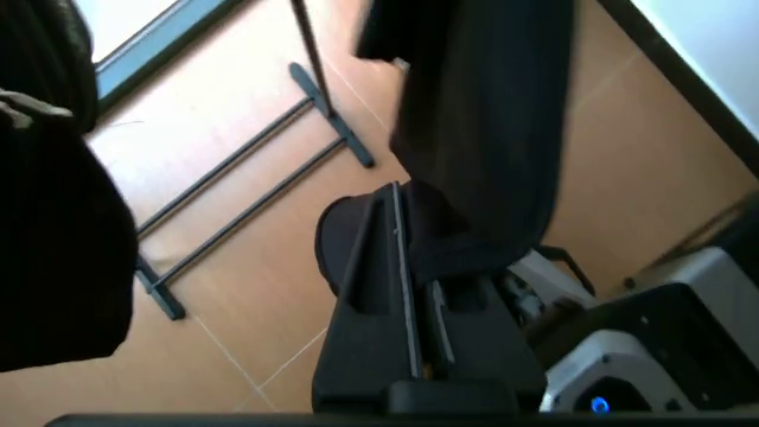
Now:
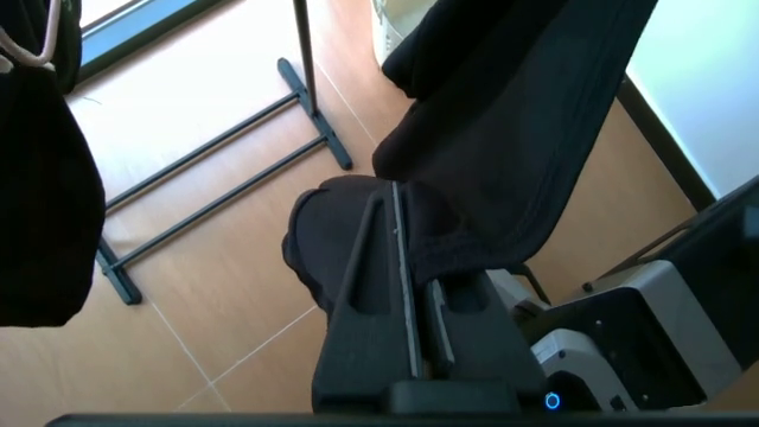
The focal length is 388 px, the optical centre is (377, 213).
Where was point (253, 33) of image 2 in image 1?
[262, 42]
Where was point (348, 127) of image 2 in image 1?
[366, 125]
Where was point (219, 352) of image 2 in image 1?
[263, 359]
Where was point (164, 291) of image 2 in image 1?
[205, 304]
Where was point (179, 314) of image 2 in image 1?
[222, 325]
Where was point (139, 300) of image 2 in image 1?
[183, 315]
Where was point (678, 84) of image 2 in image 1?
[721, 36]
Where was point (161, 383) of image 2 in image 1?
[212, 392]
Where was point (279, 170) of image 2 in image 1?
[302, 175]
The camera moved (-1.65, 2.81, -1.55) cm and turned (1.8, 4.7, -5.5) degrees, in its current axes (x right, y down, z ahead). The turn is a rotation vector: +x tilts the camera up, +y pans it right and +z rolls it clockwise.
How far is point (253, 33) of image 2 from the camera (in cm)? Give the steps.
Same point in image 1: (262, 42)
Lens distortion: small
Corrected for the turn = (262, 42) rotated by (-1.8, -4.7, 5.5) degrees = (245, 40)
Disparity in x = 245 − 253 = -8 px, too small to triangulate
Depth ≈ 120.4 cm
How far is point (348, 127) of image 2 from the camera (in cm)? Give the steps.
Same point in image 1: (366, 125)
Lens distortion: small
Corrected for the turn = (366, 125) rotated by (-1.8, -4.7, 5.5) degrees = (342, 135)
Disparity in y = 135 − 127 = 8 px, too small to triangulate
Depth ≈ 126.1 cm
